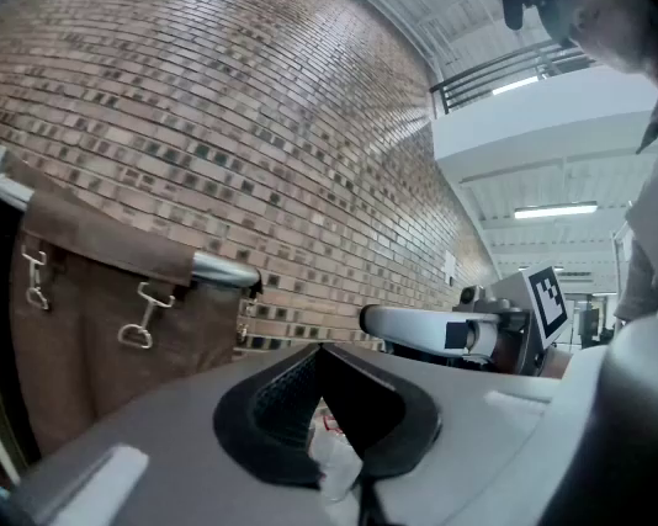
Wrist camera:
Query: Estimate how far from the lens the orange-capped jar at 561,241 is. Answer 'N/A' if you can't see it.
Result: N/A
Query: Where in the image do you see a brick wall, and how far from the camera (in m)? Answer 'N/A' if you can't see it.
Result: 228,128, 0.55 meters
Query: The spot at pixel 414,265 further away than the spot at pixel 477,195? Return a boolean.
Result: False
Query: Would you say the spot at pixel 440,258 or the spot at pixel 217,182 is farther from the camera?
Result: The spot at pixel 440,258
